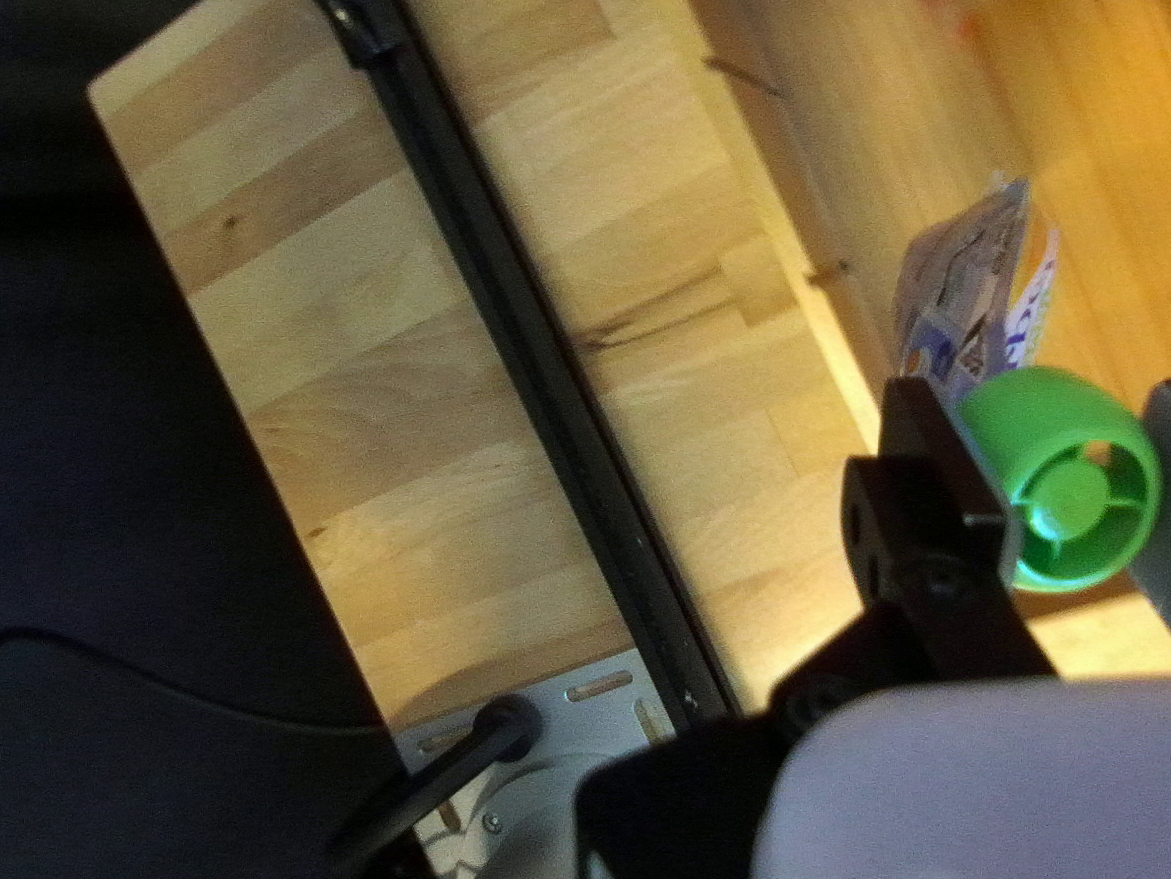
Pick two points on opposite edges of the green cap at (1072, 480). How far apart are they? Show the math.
Physical size ≈ 3.1 cm
Edge pixels: (1034, 366), (1105, 579)
Apparent size = √((1105 − 1034)² + (579 − 366)²) = 225 px
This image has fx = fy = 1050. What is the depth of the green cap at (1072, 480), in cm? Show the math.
Distance = focal length × physical size / apparent size = 1050 × 3.1 / 225 = 14.5 cm
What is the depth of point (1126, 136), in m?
0.321
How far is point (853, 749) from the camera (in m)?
0.077
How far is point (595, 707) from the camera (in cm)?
41.6
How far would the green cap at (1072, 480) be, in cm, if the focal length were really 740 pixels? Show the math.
Distance = focal length × physical size / apparent size = 740 × 3.1 / 225 = 10.2 cm
